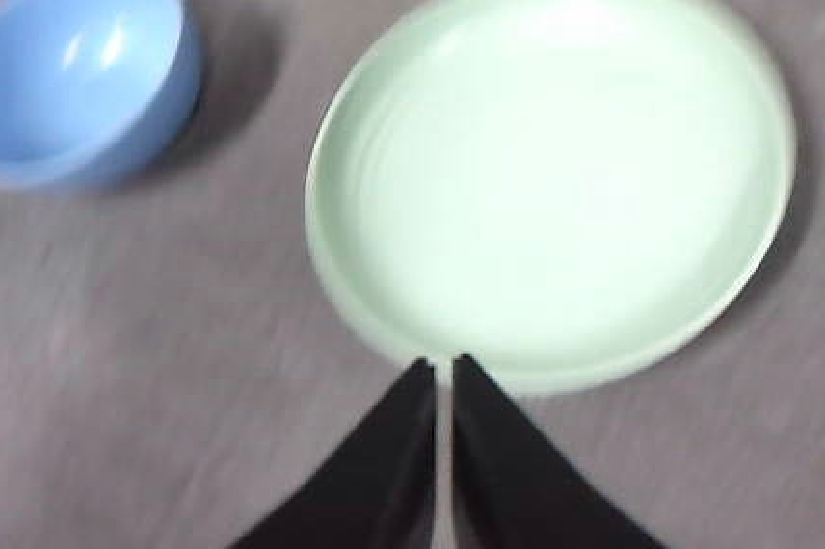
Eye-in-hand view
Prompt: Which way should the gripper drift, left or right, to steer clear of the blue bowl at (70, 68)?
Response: Right

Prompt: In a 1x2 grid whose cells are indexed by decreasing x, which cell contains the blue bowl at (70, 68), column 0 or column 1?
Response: Column 1

